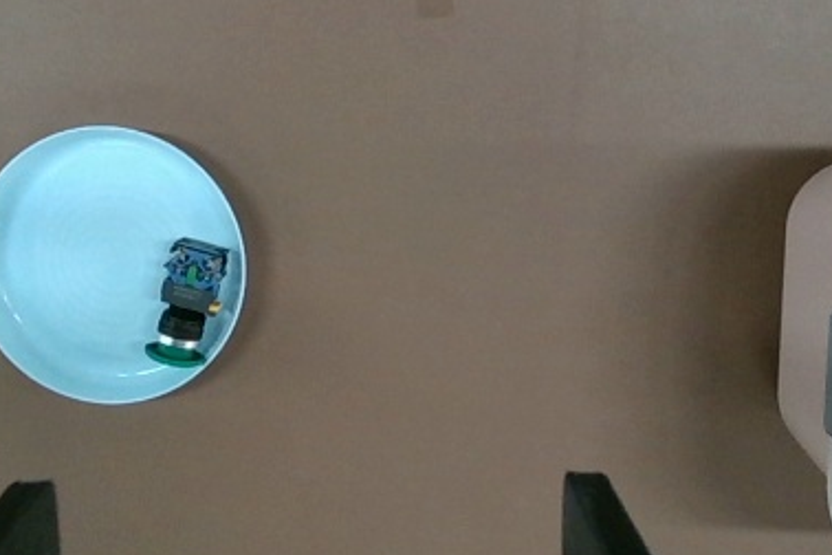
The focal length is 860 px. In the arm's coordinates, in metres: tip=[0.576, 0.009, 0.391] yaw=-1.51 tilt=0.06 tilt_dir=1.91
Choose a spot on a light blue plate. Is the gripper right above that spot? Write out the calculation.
Light blue plate: pixel (78, 225)
Where the gripper would land: (388, 199)
Gap right in the image ≈ -0.208 m
Gap up in the image ≈ -0.015 m
Image right, in the arm's axes = (cos(yaw), sin(yaw)) = (cos(-1.51), sin(-1.51)) = (0.061, -0.998)
Image up, in the arm's axes = (-sin(yaw), cos(yaw)) = (0.998, 0.061)
Move = gap right * image right + gap up * image up = -0.208 * (0.061, -0.998) + (-0.015) * (0.998, 0.061) = (-0.028, 0.207) m
New position = tip + move = (0.576, 0.009) + (-0.028, 0.207) = (0.548, 0.216) m
Length of the move = sqrt((-0.028)^2 + 0.207^2) = 0.209 m
Lined up (within 0.02 m)? 0.209 >= 0.02, so no
